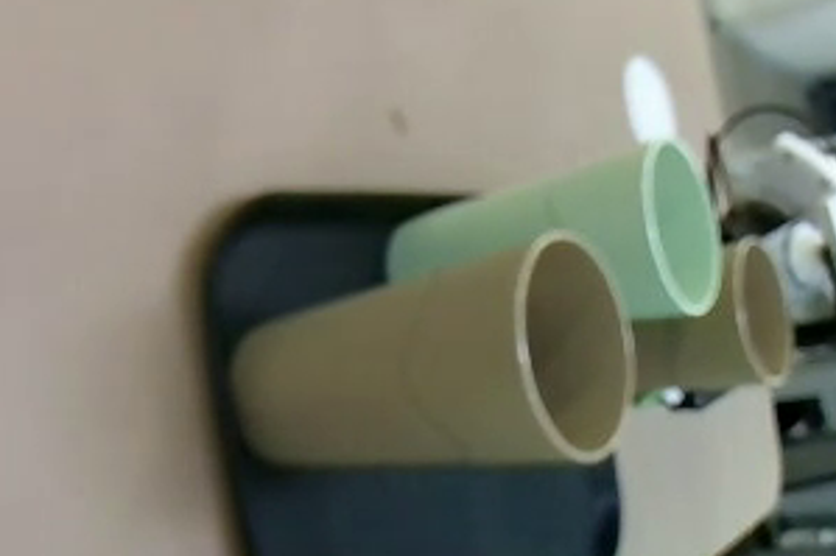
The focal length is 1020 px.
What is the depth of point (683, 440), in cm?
85.6
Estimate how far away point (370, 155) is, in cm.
53.4
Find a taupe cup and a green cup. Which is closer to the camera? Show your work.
Taupe cup: pixel (490, 359), depth ≈ 35.0 cm
Green cup: pixel (638, 205), depth ≈ 44.7 cm
Comparison: 35.0 < 44.7
Closer: taupe cup
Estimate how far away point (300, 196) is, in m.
0.470
